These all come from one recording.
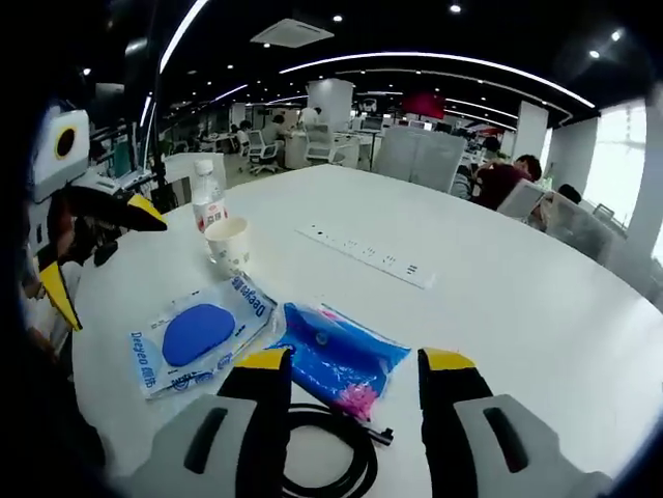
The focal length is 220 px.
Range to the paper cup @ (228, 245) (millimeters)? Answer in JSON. {"value_mm": 271}
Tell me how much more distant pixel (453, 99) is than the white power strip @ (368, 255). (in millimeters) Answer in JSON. {"value_mm": 3623}
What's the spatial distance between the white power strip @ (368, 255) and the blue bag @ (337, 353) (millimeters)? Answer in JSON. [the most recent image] {"value_mm": 230}
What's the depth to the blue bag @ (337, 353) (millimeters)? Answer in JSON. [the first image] {"value_mm": 204}
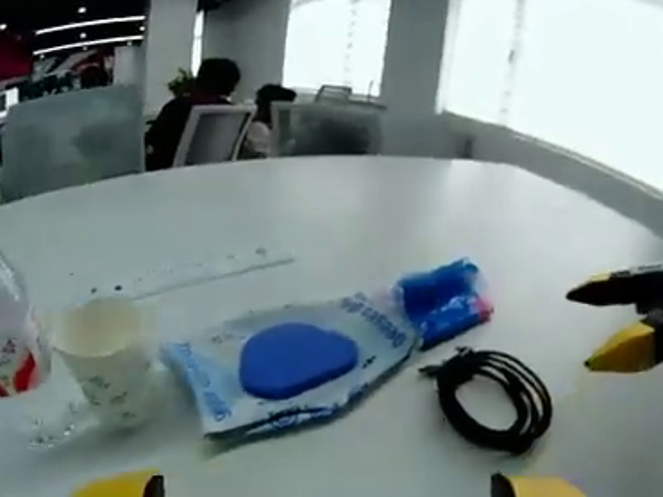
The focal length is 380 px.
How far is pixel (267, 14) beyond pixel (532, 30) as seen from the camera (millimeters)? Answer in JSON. {"value_mm": 2585}
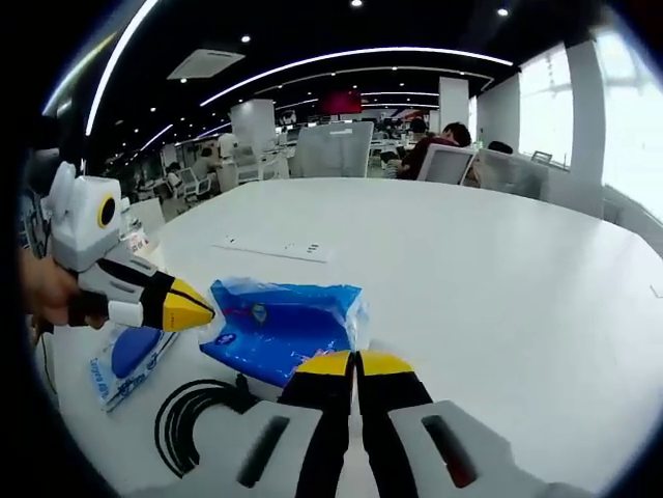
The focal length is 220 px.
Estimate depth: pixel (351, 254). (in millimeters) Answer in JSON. {"value_mm": 367}
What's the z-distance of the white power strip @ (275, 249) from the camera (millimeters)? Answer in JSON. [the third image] {"value_mm": 395}
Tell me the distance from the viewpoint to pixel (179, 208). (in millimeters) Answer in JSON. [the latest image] {"value_mm": 3226}
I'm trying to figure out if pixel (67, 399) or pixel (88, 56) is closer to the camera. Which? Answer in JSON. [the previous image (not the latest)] {"value": "pixel (67, 399)"}
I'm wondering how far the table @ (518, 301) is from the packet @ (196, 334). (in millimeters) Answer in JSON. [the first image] {"value_mm": 519}
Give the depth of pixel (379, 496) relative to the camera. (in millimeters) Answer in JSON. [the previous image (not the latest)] {"value_mm": 210}
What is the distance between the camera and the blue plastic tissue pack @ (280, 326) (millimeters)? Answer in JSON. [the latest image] {"value_mm": 145}
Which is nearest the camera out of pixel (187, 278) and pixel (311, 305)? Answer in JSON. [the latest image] {"value": "pixel (311, 305)"}
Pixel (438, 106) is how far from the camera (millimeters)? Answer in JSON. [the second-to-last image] {"value_mm": 2761}
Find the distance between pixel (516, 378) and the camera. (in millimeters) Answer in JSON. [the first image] {"value_mm": 191}
